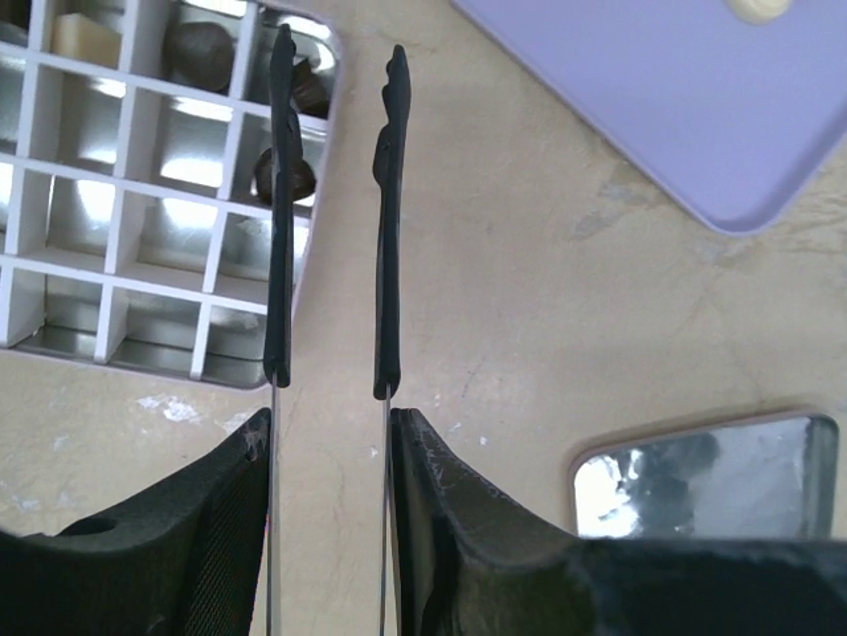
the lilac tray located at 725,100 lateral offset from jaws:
21.4 centimeters to the right
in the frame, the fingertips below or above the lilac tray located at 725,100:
below
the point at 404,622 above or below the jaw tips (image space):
below
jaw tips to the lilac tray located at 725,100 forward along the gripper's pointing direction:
23.6 centimeters
